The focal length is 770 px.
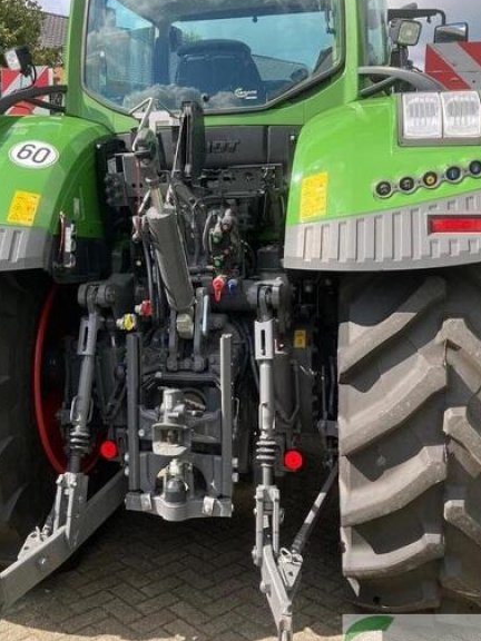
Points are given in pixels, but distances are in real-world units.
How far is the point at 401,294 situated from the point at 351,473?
608 mm

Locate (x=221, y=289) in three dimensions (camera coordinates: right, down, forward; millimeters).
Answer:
(-73, -114, 2849)

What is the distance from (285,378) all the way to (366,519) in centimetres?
66

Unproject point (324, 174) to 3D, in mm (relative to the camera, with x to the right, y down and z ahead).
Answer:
(280, -488, 2553)

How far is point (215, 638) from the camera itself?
288 cm

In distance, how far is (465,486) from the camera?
7.94ft

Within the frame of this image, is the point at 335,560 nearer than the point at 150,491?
No

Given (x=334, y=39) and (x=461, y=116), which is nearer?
(x=461, y=116)

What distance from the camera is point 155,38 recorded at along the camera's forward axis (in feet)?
11.8

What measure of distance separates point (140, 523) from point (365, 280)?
73.5 inches

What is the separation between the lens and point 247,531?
12.1ft

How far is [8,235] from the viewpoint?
2641mm

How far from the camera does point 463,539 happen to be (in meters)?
2.46

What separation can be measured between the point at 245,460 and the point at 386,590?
707 millimetres

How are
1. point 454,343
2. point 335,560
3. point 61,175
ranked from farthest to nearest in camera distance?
point 335,560 > point 61,175 > point 454,343

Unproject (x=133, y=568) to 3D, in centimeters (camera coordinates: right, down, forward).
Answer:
(-47, 108, 338)

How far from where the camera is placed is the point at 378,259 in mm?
2375

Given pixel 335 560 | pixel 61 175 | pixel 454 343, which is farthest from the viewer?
pixel 335 560

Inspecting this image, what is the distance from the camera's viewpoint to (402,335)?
2470 millimetres

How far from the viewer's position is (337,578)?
10.8 ft

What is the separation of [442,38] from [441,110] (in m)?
1.98

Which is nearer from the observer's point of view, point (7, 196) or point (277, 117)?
point (7, 196)

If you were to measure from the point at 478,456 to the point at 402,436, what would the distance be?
0.23 m
